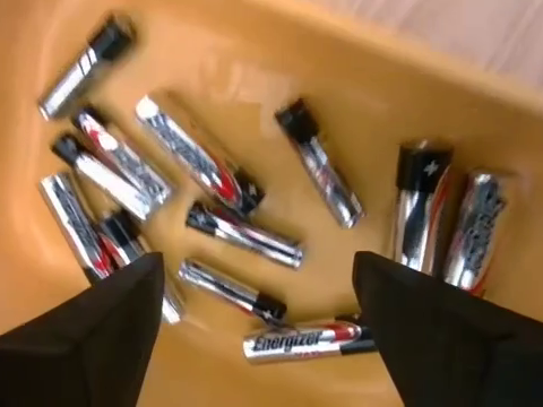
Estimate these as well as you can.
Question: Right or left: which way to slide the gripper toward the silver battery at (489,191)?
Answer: right

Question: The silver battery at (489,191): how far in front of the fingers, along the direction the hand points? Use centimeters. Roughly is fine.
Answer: 1

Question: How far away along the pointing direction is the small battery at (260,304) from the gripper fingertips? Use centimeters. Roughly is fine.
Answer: 2

